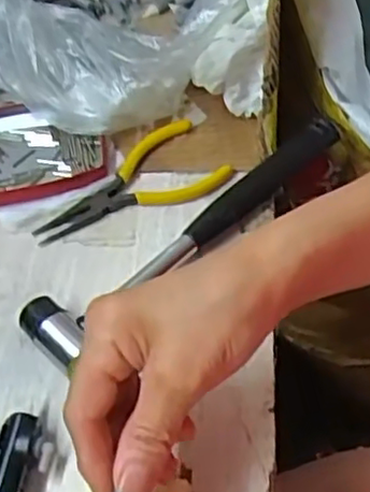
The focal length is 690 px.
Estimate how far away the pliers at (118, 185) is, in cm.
44.5
